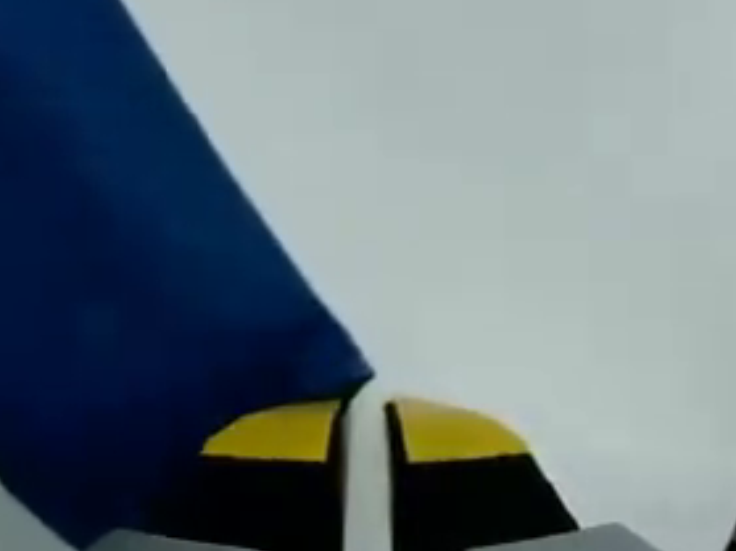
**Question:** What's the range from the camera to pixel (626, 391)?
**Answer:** 7.2 inches.

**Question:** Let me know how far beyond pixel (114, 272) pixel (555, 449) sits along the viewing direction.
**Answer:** 2.2 inches.

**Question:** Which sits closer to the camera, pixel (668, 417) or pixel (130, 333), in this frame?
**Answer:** Pixel (130, 333).

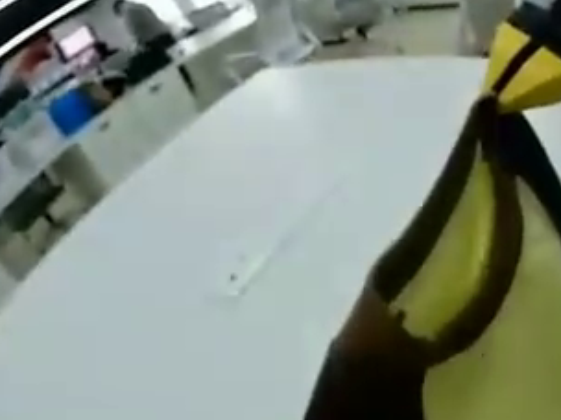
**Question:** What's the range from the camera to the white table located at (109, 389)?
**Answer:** 15.8 inches.

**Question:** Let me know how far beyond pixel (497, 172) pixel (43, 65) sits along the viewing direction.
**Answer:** 186.7 inches.

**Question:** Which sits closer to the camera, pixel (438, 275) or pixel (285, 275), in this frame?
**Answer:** Pixel (438, 275).

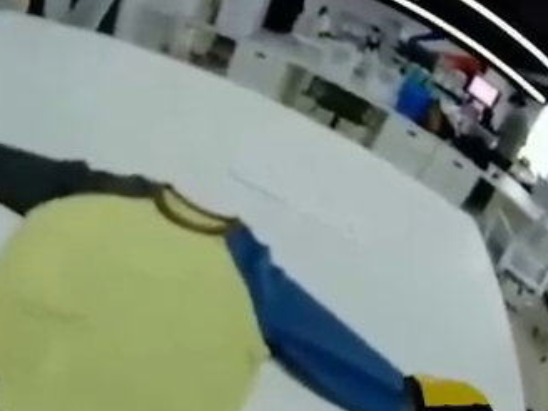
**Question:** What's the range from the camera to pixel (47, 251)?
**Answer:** 13.2 inches.

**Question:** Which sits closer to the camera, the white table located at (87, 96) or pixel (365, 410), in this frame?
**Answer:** Pixel (365, 410).

